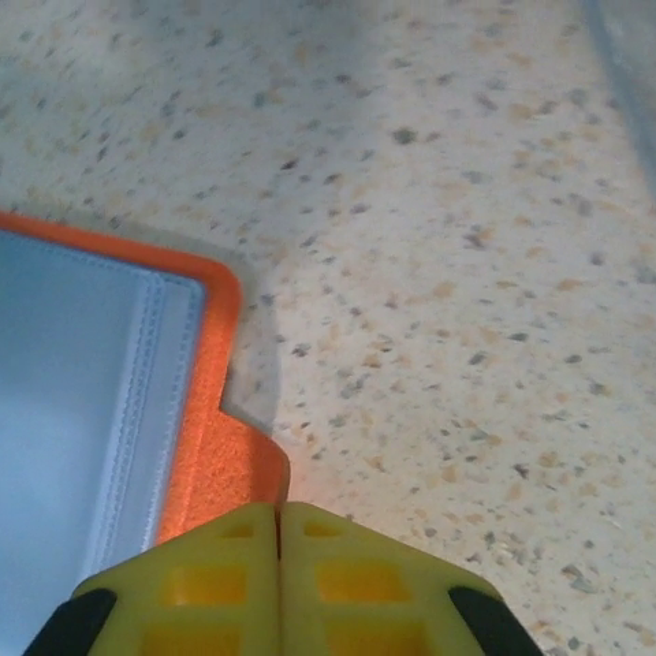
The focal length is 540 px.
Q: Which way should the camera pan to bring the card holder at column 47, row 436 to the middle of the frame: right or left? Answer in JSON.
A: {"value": "left"}
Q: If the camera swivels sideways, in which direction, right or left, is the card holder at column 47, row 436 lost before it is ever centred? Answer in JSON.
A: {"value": "right"}
